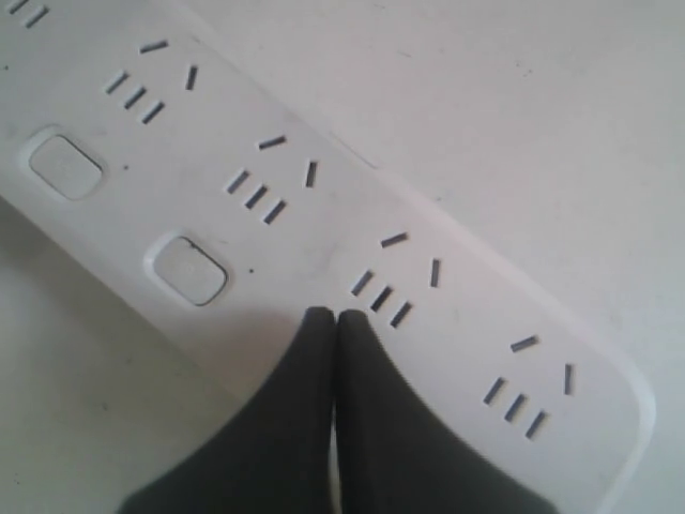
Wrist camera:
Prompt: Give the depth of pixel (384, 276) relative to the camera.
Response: Approximately 12.8 cm.

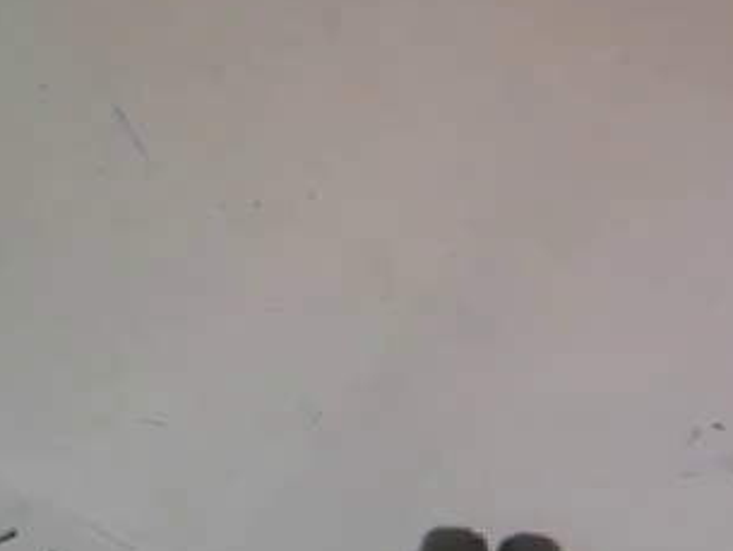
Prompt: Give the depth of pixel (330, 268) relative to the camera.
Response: Approximately 35.8 cm.

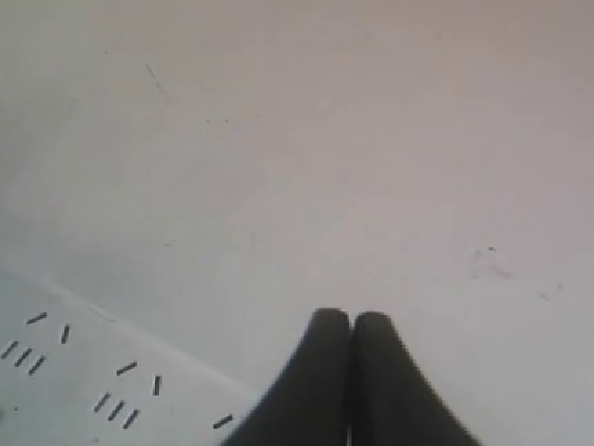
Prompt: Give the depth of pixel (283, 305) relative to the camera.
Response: Approximately 30.9 cm.

